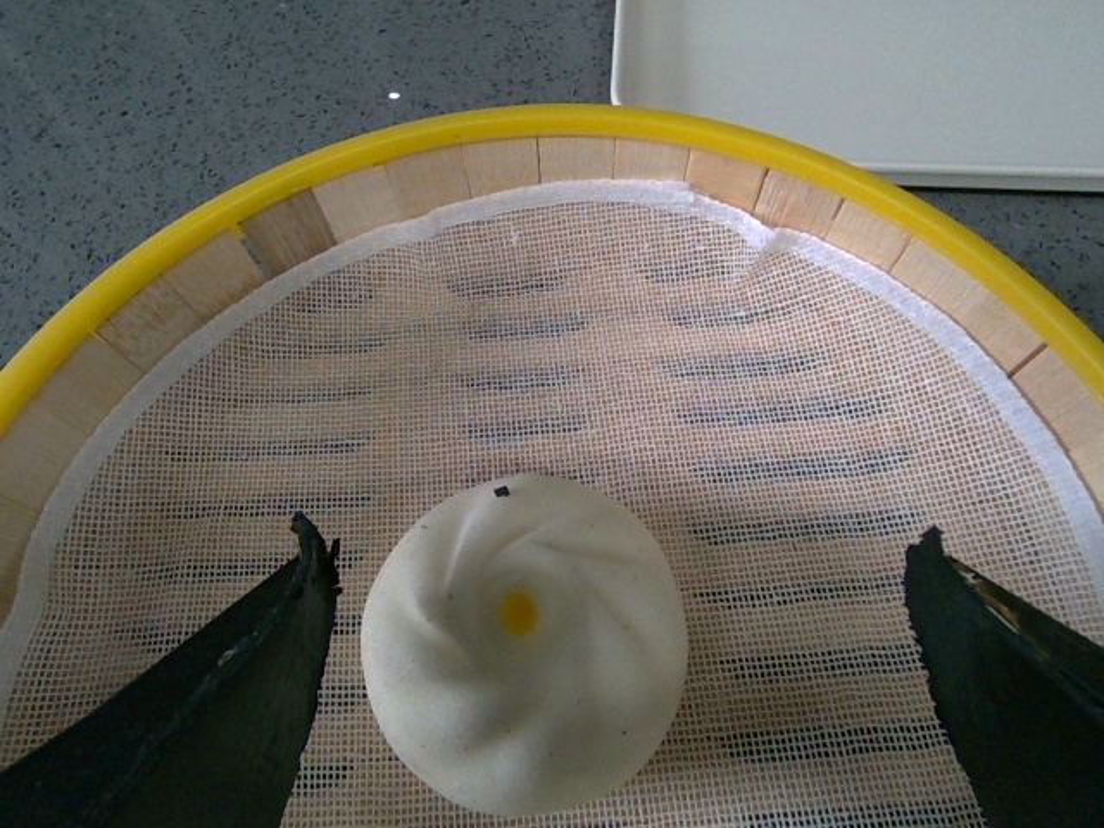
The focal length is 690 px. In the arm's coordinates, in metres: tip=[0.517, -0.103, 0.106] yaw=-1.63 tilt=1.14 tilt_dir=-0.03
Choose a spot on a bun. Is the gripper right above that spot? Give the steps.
Bun: pixel (616, 540)
Spot straight below the gripper: (609, 589)
Gap right in the picture: about 0.002 m
Gap up in the picture: about 0.010 m
Picture right, in the arm's axes = (cos(yaw), sin(yaw)) = (cos(-1.63), sin(-1.63)) = (-0.059, -0.998)
Picture up, in the arm's axes = (-sin(yaw), cos(yaw)) = (0.998, -0.059)
Move = gap right * picture right + gap up * picture up = 0.002 * (-0.059, -0.998) + 0.010 * (0.998, -0.059) = (0.010, -0.003) m
Goal = tip + move = (0.517, -0.103) + (0.010, -0.003) = (0.527, -0.106) m
Length of the move = sqrt(0.010^2 + (-0.003)^2) = 0.010 m
Lined up (within 0.02 m)? 0.010 < 0.02, so yes
